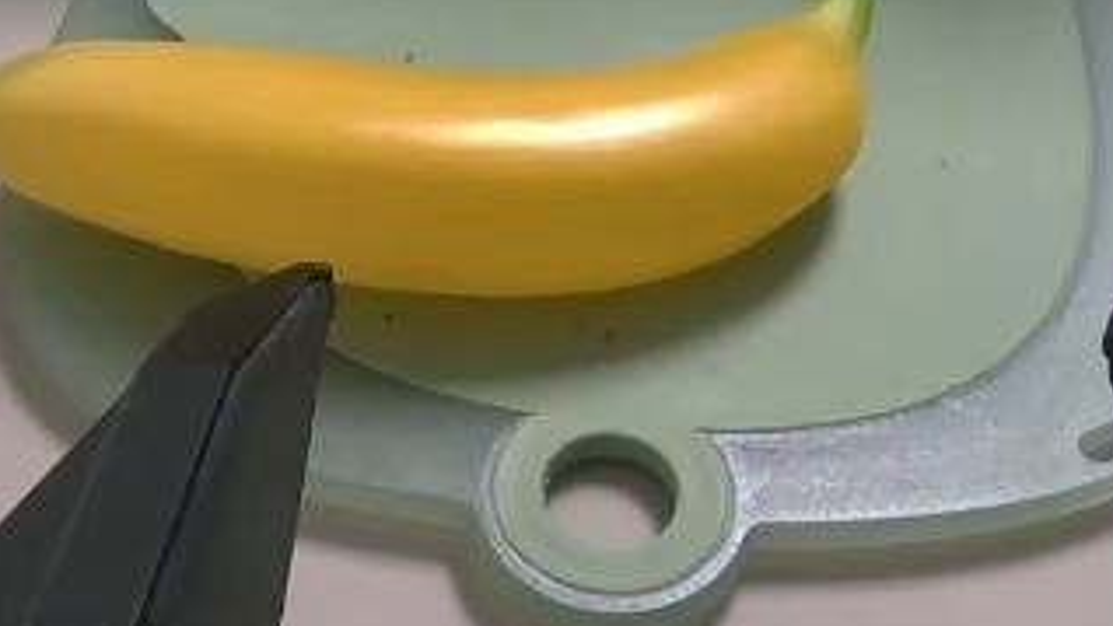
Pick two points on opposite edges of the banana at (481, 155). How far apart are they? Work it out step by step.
Actual size ~ 13.0 cm
Edges: (14, 192), (862, 126)
Size in pixels = sqrt((862 - 14)**2 + (192 - 126)**2) = 851 px
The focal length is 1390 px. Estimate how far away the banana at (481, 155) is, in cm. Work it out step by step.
Distance from the camera = focal length * actual size / size in pixels = 1390 * 13.0 / 851 = 21.2 cm
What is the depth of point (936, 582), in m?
0.194
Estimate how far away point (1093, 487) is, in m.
0.199
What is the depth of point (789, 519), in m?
0.190
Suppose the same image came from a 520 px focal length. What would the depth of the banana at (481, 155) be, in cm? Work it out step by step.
Distance from the camera = focal length * actual size / size in pixels = 520 * 13.0 / 851 = 7.9 cm
